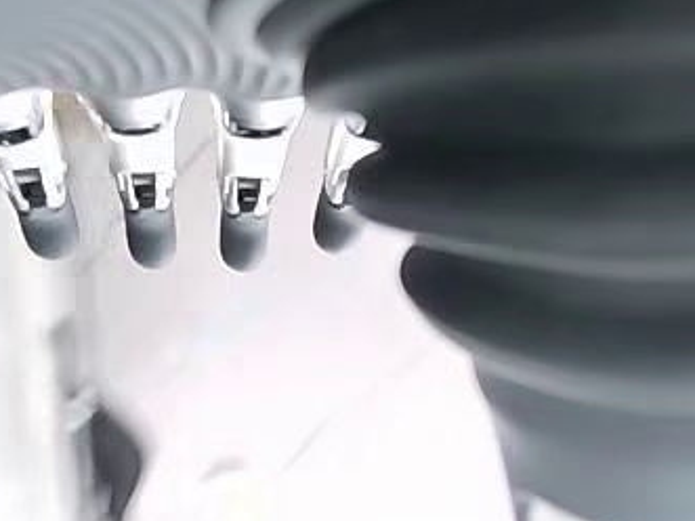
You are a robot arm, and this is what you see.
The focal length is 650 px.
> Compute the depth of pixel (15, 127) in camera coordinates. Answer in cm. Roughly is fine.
12
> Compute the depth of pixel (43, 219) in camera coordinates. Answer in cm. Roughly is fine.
18
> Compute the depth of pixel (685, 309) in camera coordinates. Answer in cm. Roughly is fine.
7
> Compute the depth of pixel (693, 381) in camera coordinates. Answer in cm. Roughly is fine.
7
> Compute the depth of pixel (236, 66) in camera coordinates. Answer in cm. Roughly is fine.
9
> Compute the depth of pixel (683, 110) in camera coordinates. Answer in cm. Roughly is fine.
6
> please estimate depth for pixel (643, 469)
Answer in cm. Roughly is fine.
13
